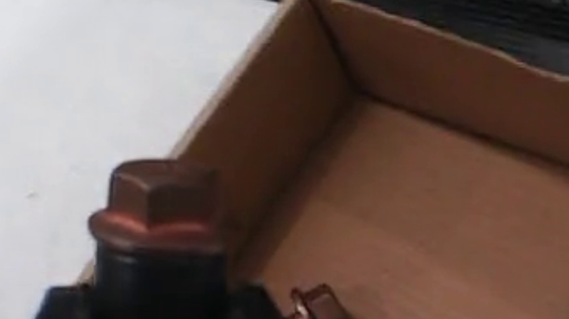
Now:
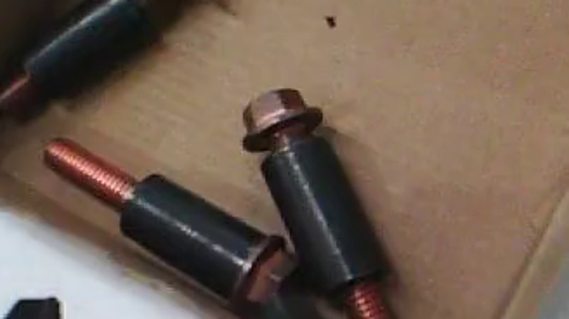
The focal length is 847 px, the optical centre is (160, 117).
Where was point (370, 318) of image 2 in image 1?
out of view
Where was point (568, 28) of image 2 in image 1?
out of view
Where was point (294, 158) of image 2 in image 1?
out of view
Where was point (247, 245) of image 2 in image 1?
out of view
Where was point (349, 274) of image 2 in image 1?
out of view
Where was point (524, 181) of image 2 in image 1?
out of view
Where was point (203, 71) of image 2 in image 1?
out of view
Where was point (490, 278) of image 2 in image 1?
out of view
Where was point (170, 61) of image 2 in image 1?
out of view
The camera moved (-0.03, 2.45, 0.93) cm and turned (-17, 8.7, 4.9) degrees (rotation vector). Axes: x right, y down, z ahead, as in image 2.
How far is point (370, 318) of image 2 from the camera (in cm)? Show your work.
Same point in image 1: out of view, so can't triangulate
Depth: about 18.6 cm
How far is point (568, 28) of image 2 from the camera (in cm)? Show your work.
Same point in image 1: out of view, so can't triangulate
Depth: about 19.5 cm
